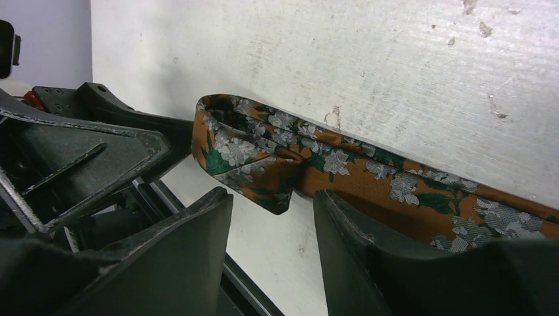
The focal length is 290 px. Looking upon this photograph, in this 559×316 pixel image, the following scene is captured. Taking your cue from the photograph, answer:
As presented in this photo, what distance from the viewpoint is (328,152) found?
149 mm

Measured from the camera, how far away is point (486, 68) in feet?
0.350

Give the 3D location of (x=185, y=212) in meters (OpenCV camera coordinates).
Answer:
(-0.034, 0.020, 0.105)

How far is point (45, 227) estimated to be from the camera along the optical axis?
15.5 centimetres

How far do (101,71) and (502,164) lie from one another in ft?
1.670

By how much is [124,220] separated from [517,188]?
0.367 metres

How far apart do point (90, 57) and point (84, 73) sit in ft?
0.099

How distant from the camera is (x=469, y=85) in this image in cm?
11.1

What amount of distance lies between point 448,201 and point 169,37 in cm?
27.4

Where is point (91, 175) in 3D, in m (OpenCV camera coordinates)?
(-0.108, 0.010, 0.164)

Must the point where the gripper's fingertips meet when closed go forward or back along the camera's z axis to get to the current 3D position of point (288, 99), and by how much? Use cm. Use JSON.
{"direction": "forward", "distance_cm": 2.9}

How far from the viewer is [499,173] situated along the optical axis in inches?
4.25

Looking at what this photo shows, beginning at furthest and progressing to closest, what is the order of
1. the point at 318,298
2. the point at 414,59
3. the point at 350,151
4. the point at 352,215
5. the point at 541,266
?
the point at 318,298 > the point at 350,151 > the point at 414,59 > the point at 352,215 > the point at 541,266

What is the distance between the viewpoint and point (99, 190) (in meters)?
0.165

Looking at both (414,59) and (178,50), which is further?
(178,50)

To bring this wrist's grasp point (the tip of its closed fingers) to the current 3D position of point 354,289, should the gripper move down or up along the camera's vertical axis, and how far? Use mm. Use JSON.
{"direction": "down", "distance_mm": 17}

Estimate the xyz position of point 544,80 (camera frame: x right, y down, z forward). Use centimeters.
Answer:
(9.1, -2.6, 9.6)

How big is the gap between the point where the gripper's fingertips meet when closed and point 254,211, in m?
0.072

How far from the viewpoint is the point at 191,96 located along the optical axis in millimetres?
260

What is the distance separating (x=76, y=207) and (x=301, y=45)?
0.159 m

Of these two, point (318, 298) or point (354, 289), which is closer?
point (354, 289)

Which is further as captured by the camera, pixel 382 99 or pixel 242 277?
pixel 242 277

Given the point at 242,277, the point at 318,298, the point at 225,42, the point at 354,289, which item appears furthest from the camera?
the point at 242,277

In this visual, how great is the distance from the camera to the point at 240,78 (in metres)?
0.208

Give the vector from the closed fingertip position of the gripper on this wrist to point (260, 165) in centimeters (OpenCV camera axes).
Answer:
(-0.6, -1.4, 0.1)

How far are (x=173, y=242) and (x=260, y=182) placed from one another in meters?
0.079

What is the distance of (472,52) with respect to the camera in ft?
0.358
